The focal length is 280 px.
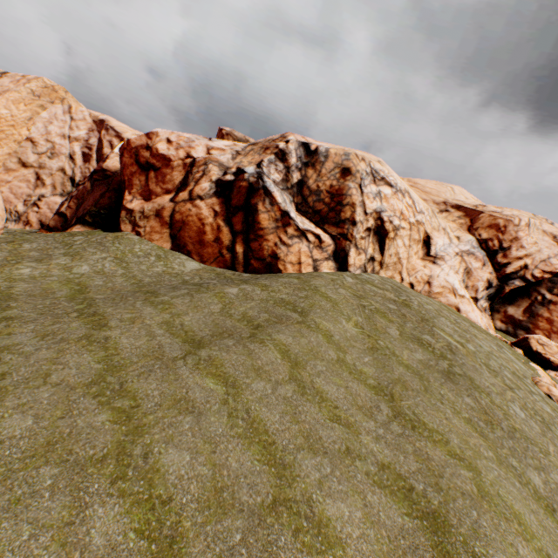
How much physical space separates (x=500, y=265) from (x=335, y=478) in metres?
37.5

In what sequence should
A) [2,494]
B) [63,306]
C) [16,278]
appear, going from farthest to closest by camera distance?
[16,278]
[63,306]
[2,494]

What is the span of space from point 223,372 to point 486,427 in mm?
11667

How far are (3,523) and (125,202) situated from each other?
2736 centimetres

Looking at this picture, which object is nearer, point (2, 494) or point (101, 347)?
point (2, 494)

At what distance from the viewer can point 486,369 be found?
16.5 meters

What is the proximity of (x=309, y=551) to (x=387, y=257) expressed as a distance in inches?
966

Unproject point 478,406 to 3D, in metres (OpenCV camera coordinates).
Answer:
(9.36, 6.00, 13.11)

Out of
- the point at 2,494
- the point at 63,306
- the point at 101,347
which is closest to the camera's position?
the point at 2,494

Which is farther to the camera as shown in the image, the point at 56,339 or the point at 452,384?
the point at 452,384

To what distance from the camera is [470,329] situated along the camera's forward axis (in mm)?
22250

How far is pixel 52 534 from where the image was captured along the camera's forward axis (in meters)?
5.21

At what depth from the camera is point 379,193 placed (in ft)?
84.8

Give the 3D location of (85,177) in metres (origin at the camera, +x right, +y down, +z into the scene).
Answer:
(-32.73, -17.21, 47.28)

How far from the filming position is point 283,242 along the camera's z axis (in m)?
23.7

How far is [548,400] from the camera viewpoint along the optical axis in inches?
681

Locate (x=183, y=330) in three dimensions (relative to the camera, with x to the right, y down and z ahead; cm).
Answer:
(-443, 241, 1295)

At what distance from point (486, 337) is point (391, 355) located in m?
14.1

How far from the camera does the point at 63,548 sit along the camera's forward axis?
509cm

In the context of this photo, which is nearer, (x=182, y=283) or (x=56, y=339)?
(x=56, y=339)

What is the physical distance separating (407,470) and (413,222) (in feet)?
80.4

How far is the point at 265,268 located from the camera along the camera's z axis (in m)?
23.9

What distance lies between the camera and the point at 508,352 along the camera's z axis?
2258cm
